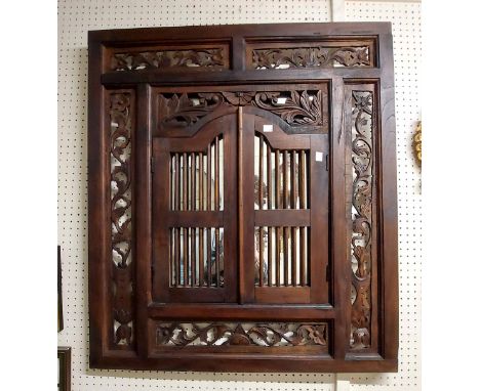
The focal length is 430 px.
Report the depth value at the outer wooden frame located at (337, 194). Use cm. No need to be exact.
141 centimeters

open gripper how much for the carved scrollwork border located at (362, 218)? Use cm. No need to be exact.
7 centimeters

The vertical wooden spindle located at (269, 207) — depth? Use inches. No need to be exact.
56 inches

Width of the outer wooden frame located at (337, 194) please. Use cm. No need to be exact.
104 centimeters

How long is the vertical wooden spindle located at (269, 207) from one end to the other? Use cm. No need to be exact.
47 centimeters

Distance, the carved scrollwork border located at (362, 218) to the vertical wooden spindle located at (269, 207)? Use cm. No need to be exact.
31 centimeters

